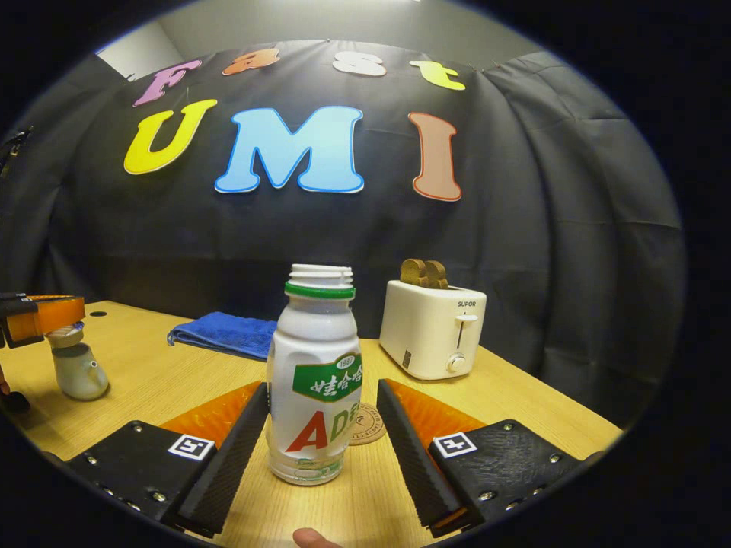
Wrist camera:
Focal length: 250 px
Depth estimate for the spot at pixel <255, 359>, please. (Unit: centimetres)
36.5

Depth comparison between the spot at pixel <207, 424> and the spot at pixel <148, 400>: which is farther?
spot at pixel <148, 400>

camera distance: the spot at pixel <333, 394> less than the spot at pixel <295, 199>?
yes

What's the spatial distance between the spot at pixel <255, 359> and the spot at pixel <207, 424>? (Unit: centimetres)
32.7

